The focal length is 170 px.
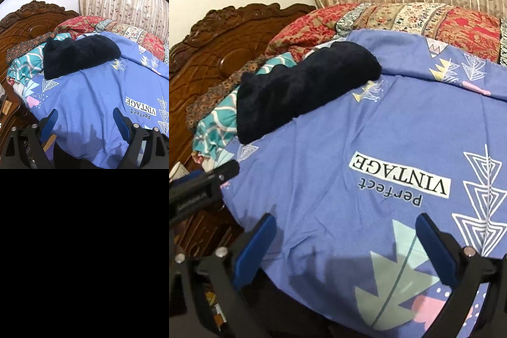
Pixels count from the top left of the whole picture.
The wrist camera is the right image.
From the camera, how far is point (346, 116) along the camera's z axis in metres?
0.387

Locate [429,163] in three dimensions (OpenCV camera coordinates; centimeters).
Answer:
(14.8, -0.9, 25.2)

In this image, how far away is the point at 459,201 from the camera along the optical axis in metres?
0.199

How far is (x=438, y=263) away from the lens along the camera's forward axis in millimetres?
74

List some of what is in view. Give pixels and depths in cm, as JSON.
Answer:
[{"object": "sheet", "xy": [399, 118], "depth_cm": 34.4}]

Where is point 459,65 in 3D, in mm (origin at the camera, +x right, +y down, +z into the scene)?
(374, -323, 362)

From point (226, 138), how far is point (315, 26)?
2.160 feet

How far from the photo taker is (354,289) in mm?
177

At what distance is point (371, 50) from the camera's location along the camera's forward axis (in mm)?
518

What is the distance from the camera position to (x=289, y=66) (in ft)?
2.159

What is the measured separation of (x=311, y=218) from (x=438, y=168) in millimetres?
219

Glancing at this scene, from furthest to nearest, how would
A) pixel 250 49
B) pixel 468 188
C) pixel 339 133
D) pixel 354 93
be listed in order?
pixel 250 49 > pixel 354 93 > pixel 339 133 > pixel 468 188

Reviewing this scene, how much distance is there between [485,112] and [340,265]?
0.435m

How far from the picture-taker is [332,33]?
624 millimetres

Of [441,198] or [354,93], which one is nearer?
[441,198]

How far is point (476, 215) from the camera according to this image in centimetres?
17.6

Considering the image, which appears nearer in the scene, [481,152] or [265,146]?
[481,152]

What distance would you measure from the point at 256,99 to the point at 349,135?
317 millimetres
